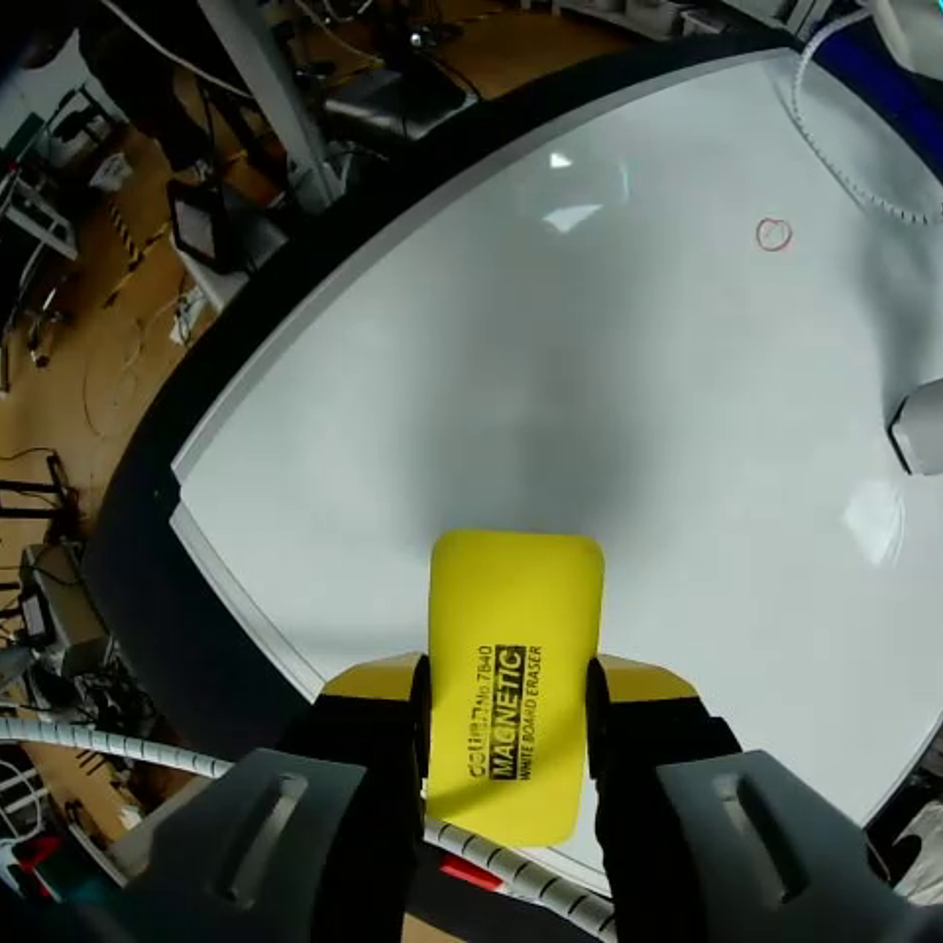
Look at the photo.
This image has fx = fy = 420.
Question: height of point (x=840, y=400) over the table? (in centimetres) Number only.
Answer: 0.0

